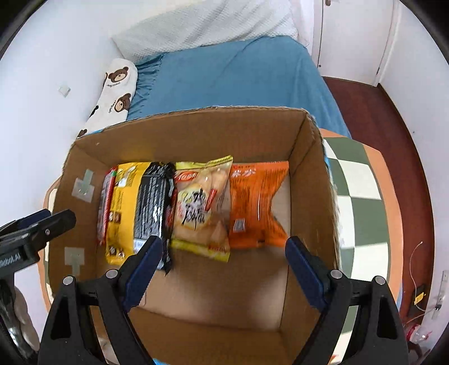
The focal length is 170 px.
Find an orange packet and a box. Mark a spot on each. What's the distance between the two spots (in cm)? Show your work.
Orange packet: pixel (254, 184), depth ≈ 20.3 cm
Box: pixel (245, 309), depth ≈ 18.8 cm
Gap in the image plane ≈ 16.5 cm
Depth gap = 20.3 − 18.8 = 1.5 cm
Straight-line distance = √(gap in the image plane² + depth gap²) = √(16.5² + 1.5²) = 16.6 cm
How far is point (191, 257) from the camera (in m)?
0.219
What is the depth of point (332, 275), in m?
0.066
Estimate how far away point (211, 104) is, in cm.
79.1
